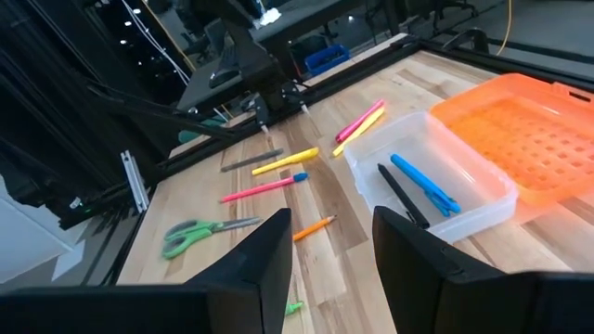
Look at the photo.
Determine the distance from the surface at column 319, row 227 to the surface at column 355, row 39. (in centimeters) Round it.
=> Roughly 349 centimeters.
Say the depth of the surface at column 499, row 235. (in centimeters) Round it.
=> Looks like 28 centimeters.
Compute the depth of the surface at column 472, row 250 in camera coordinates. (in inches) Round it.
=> Estimated at 11 inches.
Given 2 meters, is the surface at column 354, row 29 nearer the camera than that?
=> no
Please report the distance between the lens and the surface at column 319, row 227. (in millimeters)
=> The depth is 394 millimeters.
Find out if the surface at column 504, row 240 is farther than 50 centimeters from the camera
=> no
